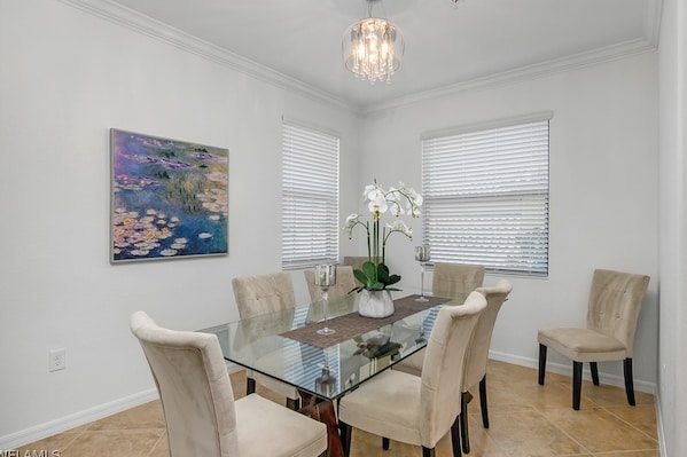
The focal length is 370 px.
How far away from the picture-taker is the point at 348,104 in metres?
4.42

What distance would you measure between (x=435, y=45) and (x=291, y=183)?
187 centimetres

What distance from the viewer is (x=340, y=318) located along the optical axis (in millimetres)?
2278

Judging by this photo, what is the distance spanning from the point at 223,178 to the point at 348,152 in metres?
1.81

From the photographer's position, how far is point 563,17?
101 inches

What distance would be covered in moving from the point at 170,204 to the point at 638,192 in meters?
3.69

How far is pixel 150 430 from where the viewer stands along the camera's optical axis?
237cm

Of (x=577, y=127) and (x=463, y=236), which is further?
(x=463, y=236)

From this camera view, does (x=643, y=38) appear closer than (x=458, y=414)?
No

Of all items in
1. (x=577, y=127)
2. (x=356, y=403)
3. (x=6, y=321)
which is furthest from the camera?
(x=577, y=127)

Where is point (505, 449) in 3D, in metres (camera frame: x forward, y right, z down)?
(2.14, 0.95, 1.30)

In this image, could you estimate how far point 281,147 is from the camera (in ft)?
12.1

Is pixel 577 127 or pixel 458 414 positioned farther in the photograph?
pixel 577 127

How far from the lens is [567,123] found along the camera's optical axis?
3213 mm

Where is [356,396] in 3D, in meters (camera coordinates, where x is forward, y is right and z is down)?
(1.76, 0.06, 0.81)

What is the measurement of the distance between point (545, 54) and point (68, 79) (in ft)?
11.9

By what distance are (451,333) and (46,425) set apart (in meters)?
2.48

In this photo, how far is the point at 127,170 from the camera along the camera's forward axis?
2549 mm

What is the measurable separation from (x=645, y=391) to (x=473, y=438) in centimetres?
167

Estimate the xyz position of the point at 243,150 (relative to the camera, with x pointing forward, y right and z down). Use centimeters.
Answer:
(334, -91, -71)

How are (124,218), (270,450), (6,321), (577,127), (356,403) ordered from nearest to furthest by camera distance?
(270,450), (356,403), (6,321), (124,218), (577,127)

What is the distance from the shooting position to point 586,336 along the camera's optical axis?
2.76 meters

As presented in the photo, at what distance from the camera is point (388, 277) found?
2.22 meters
